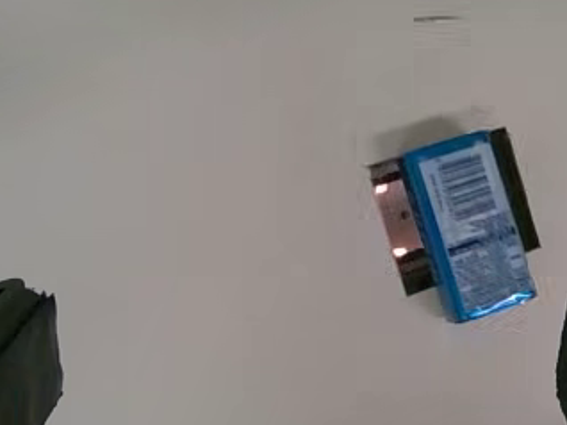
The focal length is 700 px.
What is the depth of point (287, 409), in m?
0.300
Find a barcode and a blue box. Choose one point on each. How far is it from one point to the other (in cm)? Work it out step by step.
Barcode: at (466, 184), depth ≈ 30.1 cm
Blue box: at (469, 234), depth ≈ 30.0 cm
Difference in the image plane ≈ 2.2 cm
Depth difference = 30.1 − 30.0 = 0.1 cm
Total distance = √(difference in the image plane² + depth difference²) = √(2.2² + 0.1²) = 2.2 cm
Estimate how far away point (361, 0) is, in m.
0.314
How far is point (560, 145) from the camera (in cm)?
33.8
